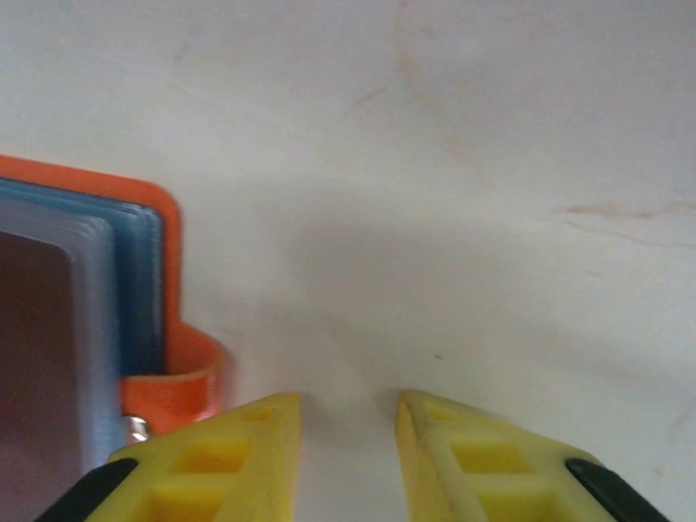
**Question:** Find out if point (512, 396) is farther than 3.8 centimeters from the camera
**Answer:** Yes

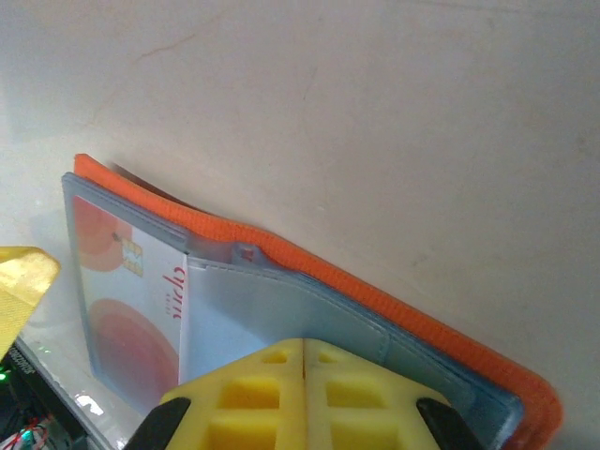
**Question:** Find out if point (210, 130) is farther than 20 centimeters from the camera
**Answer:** No

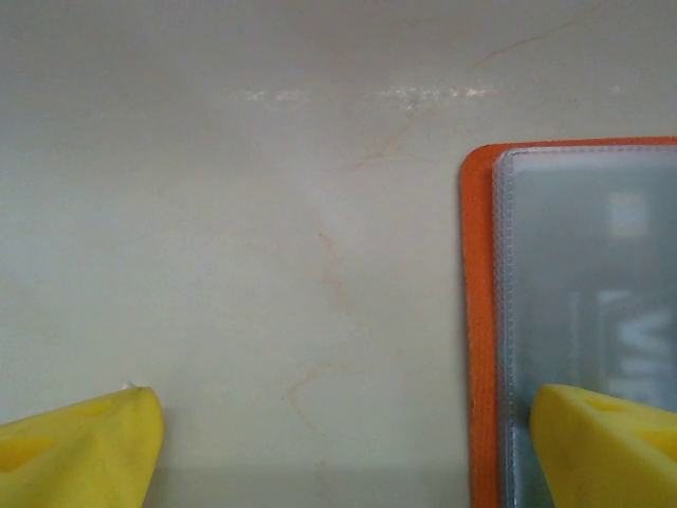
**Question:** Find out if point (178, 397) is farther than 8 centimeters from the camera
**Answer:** Yes

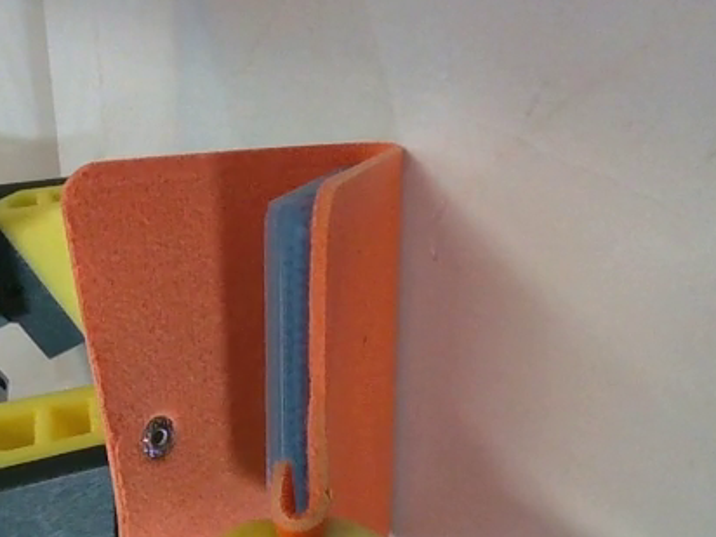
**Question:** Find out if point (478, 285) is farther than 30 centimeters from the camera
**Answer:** No

